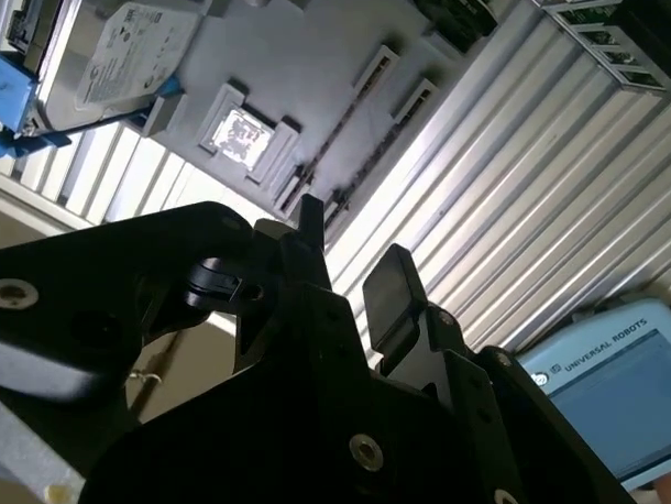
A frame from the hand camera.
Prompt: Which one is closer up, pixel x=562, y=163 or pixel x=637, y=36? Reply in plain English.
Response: Measured from the camera, the closer of pixel x=562, y=163 and pixel x=637, y=36 is pixel x=637, y=36.

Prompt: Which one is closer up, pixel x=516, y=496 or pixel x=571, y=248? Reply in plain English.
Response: Measured from the camera, the closer of pixel x=516, y=496 and pixel x=571, y=248 is pixel x=516, y=496.

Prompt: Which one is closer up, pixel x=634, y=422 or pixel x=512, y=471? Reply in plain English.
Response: Measured from the camera, the closer of pixel x=634, y=422 and pixel x=512, y=471 is pixel x=512, y=471.

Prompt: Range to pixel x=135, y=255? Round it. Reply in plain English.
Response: Pixel x=135, y=255 is at a depth of 8 cm.

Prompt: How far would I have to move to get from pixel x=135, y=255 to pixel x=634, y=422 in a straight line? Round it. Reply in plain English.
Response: Straight-line distance, pixel x=135, y=255 to pixel x=634, y=422: 51 cm.

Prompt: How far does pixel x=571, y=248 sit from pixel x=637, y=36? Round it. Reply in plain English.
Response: Pixel x=637, y=36 and pixel x=571, y=248 sit about 23 cm from each other.

